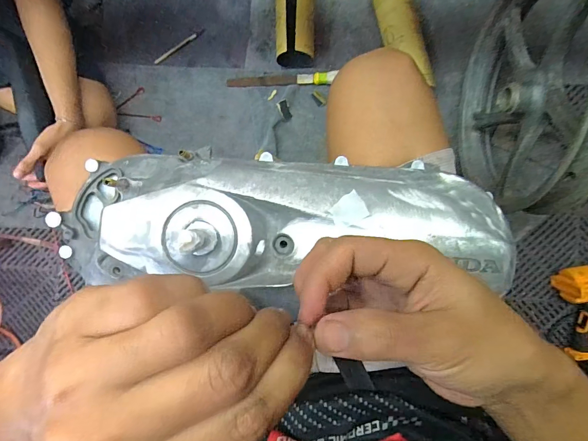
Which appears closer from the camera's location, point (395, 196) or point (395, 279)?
point (395, 279)

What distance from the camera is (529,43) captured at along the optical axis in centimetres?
56.8

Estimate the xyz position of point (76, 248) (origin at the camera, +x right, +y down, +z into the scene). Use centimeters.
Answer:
(-20.0, 2.6, 31.4)

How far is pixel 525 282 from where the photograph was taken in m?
0.771

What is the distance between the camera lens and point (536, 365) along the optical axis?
0.162m

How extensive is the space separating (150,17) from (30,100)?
0.334 metres

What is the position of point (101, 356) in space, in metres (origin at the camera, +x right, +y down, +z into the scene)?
(-0.062, 0.044, 0.110)

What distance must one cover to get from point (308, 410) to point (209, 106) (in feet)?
2.252

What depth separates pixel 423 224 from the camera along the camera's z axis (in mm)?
261

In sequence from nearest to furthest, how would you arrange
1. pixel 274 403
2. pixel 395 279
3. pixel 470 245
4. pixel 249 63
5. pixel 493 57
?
pixel 274 403, pixel 395 279, pixel 470 245, pixel 493 57, pixel 249 63

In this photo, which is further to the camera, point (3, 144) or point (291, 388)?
point (3, 144)

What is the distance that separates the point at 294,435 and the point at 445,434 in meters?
0.129

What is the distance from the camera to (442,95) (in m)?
0.785

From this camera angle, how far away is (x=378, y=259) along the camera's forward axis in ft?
0.565

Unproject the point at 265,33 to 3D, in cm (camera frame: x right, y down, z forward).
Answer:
(-6.5, -42.4, 77.5)

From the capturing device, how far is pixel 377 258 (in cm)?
17.2

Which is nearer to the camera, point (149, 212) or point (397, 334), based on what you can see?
point (397, 334)

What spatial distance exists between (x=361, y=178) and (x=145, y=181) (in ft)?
0.596

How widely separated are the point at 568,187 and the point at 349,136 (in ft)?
1.176

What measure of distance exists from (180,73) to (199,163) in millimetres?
613

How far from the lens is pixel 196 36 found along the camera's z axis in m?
0.793

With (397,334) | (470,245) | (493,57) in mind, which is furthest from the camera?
(493,57)

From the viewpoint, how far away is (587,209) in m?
0.745
